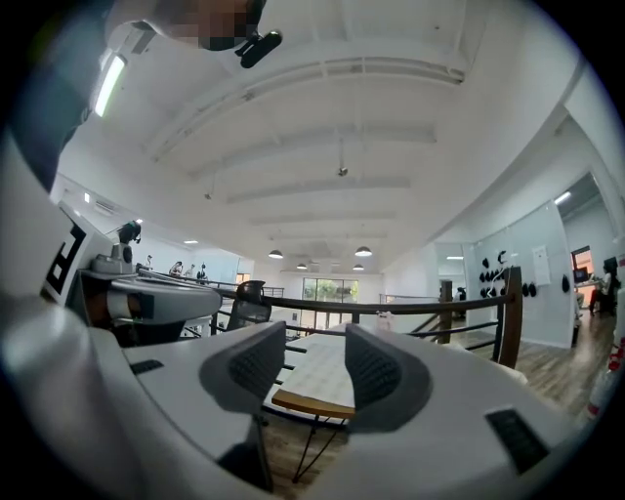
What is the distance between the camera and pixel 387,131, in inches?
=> 82.0
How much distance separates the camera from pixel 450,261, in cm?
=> 346.6
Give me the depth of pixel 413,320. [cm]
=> 221.4
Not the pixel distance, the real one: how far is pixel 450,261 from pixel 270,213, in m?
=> 6.215
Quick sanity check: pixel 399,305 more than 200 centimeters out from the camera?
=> no
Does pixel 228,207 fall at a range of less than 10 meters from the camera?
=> yes
